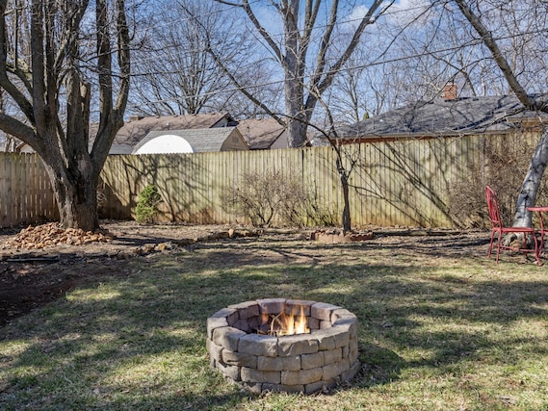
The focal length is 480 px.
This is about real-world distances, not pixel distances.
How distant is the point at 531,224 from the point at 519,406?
4616 millimetres

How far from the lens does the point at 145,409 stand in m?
2.41

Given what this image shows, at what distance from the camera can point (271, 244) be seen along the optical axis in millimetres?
7551

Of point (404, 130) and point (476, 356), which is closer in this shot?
point (476, 356)

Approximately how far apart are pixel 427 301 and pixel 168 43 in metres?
7.13

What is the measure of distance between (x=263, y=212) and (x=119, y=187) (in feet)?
13.8

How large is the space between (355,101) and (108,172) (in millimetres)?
11565

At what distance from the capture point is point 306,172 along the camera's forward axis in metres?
10.3

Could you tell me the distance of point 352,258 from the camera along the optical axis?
6.21 metres

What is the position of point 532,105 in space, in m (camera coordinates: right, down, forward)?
(3.51, -1.36, 6.64)

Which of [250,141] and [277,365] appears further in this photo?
[250,141]

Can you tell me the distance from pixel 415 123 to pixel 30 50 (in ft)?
32.7

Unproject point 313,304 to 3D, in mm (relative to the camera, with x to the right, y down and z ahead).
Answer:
(258, 649, 3174)

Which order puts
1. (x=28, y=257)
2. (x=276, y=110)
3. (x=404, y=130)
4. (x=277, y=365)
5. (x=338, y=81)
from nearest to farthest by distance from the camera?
1. (x=277, y=365)
2. (x=28, y=257)
3. (x=404, y=130)
4. (x=338, y=81)
5. (x=276, y=110)

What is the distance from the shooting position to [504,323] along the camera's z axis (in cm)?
359

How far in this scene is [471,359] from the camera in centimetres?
297

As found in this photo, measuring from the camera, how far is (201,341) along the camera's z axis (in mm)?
3351

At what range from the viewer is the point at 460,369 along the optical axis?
2.83 meters

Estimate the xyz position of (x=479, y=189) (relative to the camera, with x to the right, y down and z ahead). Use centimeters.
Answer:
(358, -29, 851)

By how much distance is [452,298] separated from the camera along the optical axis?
4279mm

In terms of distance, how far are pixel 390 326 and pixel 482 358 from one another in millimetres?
734

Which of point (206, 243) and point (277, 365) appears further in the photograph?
point (206, 243)

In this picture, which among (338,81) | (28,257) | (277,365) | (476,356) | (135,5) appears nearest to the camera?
(277,365)
